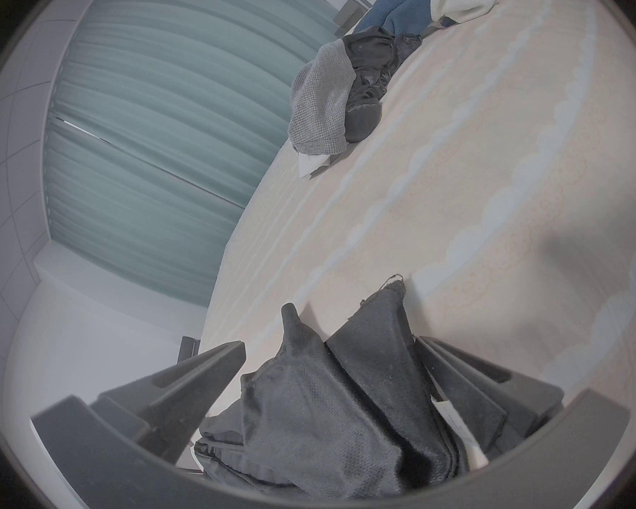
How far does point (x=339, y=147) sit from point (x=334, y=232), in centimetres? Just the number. 11.6
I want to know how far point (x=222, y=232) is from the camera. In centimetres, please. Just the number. 172.6
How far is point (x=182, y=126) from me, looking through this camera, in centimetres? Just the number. 104.2
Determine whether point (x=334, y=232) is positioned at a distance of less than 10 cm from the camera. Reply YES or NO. NO.
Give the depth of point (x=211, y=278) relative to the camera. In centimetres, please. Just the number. 212.4
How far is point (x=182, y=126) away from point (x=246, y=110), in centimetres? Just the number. 52.2
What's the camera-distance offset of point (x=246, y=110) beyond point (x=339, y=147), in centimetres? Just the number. 87.7
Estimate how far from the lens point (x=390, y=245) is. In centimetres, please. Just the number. 12.7
